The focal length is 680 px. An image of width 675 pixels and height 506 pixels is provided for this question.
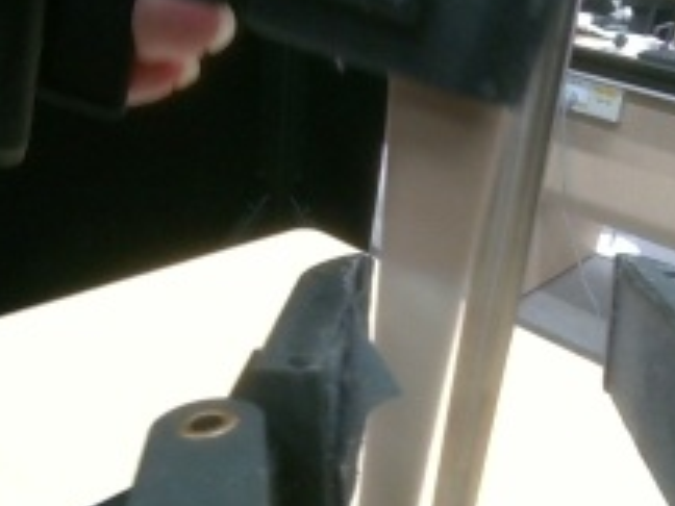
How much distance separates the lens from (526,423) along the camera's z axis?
17.93 inches

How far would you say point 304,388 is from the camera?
72mm

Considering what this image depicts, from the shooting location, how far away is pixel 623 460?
1.401 feet

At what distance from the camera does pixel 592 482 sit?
16.05 inches

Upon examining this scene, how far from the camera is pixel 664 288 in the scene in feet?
0.275

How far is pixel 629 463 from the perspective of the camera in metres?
0.423

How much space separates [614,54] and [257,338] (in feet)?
4.064

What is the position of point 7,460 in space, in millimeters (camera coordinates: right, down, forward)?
(-187, 120, 415)

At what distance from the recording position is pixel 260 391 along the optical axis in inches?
2.88

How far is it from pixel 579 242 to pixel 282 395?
198.5 centimetres

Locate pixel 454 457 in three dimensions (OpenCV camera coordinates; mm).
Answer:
(48, 84, 274)

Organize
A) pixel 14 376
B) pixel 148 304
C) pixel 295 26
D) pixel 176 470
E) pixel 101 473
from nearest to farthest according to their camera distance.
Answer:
pixel 176 470, pixel 295 26, pixel 101 473, pixel 14 376, pixel 148 304

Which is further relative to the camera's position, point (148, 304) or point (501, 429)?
point (148, 304)

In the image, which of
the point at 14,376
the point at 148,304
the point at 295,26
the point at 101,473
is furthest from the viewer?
the point at 148,304

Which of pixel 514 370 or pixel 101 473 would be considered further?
pixel 514 370

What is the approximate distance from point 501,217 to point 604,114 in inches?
56.17

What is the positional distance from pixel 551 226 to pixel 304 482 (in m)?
1.802

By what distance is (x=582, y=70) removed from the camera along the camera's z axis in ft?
4.936

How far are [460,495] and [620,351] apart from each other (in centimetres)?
20.9

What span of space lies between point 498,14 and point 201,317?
1.618ft

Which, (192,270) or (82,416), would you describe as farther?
(192,270)

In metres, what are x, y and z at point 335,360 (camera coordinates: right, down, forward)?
(0.000, 0.012, 0.078)

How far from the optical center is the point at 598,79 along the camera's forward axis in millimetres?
1485
